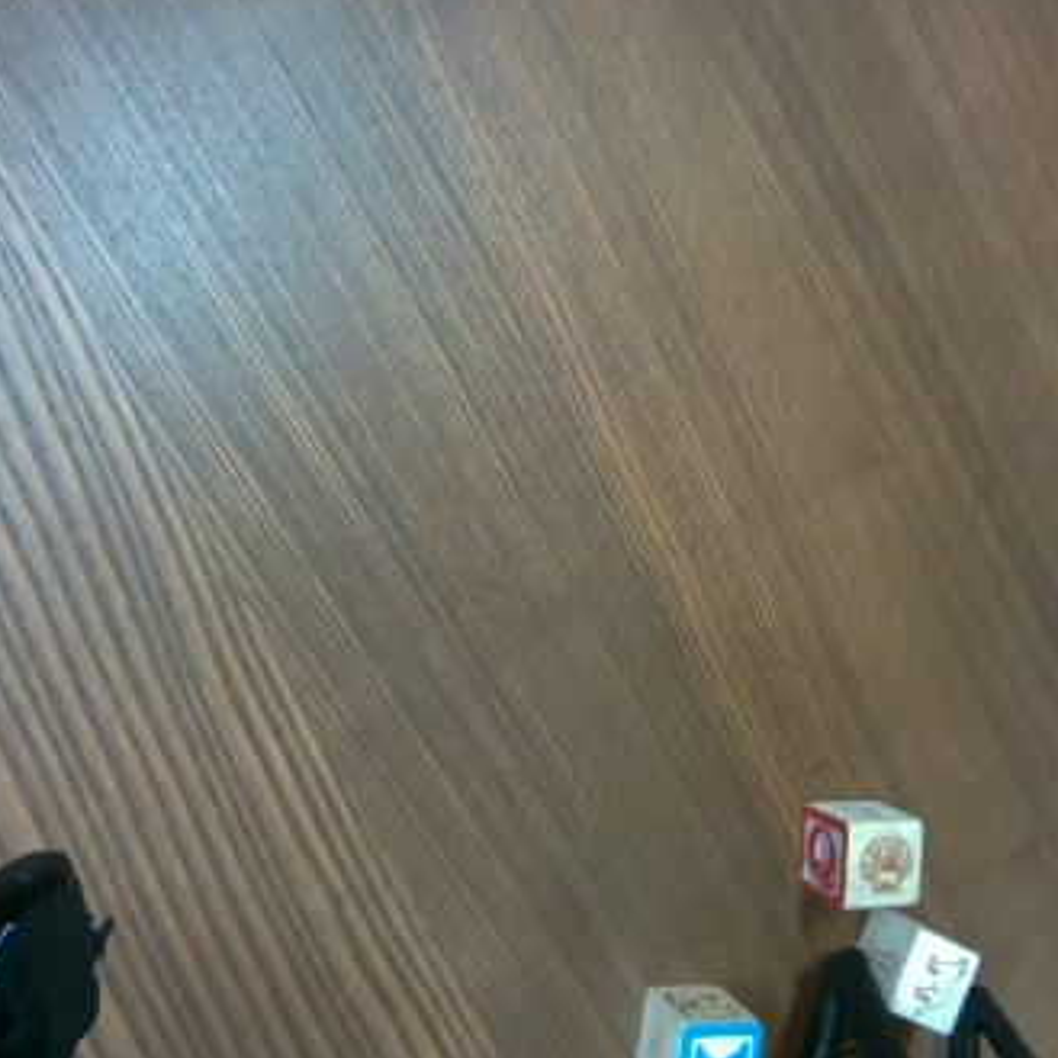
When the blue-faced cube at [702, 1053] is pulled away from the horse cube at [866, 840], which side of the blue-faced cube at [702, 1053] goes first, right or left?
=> left
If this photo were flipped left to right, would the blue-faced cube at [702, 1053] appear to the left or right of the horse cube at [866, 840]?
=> right
